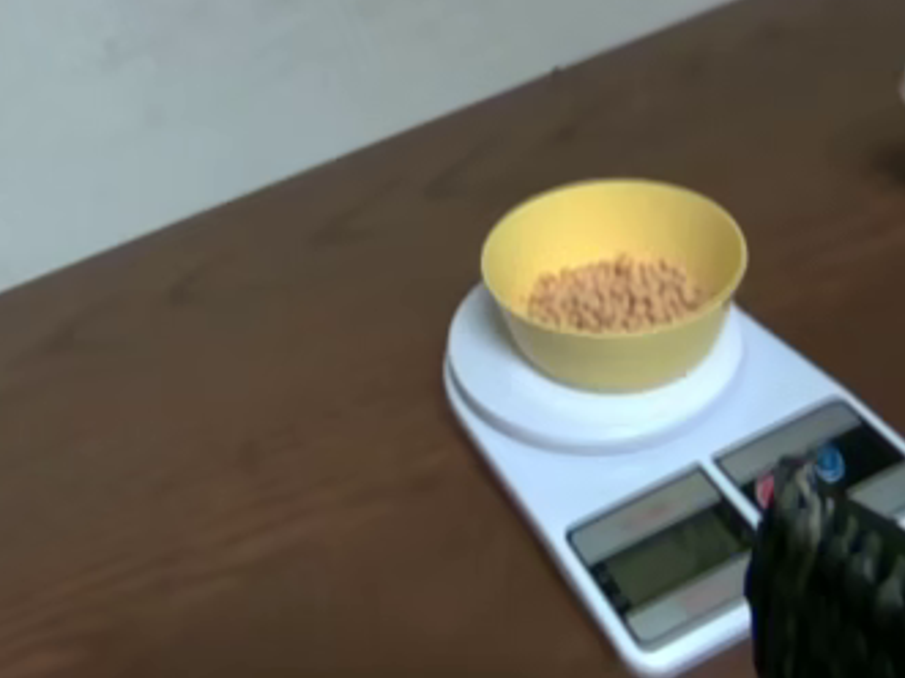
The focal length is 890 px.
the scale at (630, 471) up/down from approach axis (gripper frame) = down by 19.4cm
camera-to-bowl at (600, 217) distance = 45.9cm
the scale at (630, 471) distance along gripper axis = 22.2cm
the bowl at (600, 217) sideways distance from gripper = right by 13.1cm
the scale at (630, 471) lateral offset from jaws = right by 12.2cm
